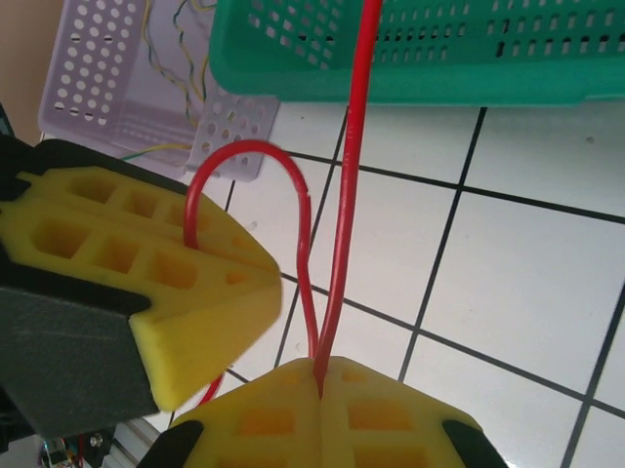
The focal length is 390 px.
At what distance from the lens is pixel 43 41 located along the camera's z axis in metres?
0.595

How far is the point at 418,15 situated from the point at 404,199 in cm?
13.4

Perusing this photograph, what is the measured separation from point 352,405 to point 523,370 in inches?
8.00

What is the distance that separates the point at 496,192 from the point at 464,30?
0.373ft

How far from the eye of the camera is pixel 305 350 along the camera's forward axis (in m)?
0.306

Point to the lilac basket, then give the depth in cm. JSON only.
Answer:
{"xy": [171, 49], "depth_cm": 42.2}

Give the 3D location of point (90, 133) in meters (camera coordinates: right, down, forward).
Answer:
(-0.252, -0.119, 0.434)

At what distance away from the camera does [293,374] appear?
0.081 metres

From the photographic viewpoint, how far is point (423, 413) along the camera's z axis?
6.5 cm

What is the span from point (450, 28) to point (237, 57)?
14.8cm

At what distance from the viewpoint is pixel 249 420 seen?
0.070 metres

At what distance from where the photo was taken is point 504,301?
0.773 feet

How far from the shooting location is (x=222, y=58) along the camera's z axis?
23.2 centimetres

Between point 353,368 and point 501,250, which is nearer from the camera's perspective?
point 353,368

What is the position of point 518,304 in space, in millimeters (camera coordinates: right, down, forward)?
(125, 40, 232)

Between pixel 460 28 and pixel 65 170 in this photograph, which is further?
pixel 460 28

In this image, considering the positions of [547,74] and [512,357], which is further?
[512,357]

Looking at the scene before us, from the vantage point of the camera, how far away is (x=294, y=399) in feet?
0.233
